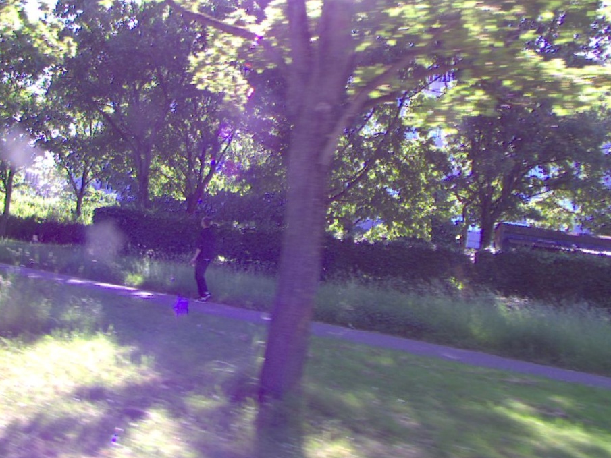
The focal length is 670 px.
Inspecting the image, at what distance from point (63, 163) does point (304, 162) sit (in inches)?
1132

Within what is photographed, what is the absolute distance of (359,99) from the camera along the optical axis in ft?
19.2

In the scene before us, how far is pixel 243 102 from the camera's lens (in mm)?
10653

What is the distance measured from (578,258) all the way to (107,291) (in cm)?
1565

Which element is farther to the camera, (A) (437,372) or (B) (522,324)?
(B) (522,324)

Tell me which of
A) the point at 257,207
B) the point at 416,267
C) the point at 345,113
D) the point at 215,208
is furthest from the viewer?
the point at 215,208

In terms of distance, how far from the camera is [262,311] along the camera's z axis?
48.0ft

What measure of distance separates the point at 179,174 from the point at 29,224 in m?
9.52

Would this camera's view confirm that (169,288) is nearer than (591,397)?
No

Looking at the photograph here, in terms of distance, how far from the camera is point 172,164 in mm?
34053

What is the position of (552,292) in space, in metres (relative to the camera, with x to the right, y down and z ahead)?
(7.68, 1.97, 23.03)

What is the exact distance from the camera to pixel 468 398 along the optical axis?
788cm

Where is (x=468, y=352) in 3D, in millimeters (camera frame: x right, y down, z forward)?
(2858, 2152, 12705)

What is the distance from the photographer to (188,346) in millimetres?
8444

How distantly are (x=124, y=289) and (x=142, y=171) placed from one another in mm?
13658

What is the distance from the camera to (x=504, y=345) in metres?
13.2

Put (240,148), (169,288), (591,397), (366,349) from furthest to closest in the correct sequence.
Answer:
(240,148) → (169,288) → (366,349) → (591,397)

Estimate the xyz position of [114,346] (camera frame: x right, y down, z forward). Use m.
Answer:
(-2.24, 1.33, 7.55)

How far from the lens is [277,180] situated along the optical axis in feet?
121

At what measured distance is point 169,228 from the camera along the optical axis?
952 inches

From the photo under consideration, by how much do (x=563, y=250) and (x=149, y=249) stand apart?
1580 cm

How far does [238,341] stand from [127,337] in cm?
194
